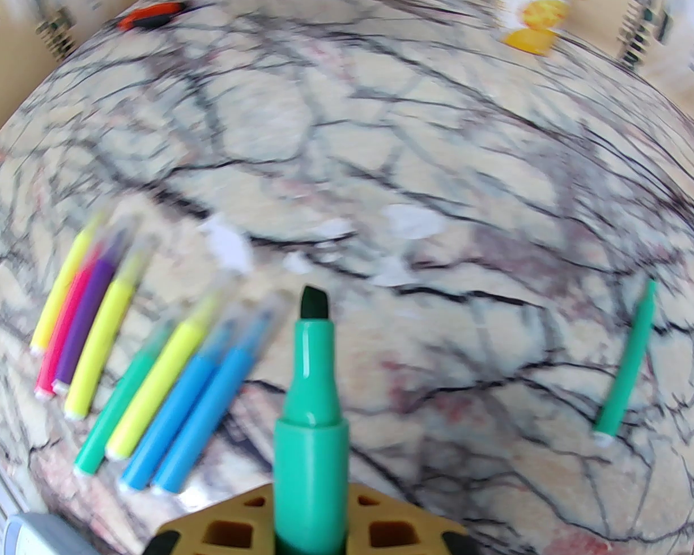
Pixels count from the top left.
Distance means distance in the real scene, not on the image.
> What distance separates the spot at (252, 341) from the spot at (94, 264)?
13.0cm
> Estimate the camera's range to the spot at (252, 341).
19.8cm
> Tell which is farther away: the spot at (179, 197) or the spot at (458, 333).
the spot at (179, 197)
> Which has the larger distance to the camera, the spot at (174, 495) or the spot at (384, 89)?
the spot at (384, 89)
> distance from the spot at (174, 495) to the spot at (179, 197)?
19.7cm
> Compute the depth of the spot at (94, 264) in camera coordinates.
21.7cm
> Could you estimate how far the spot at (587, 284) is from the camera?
20.5cm
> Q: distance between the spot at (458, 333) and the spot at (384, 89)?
19.7cm
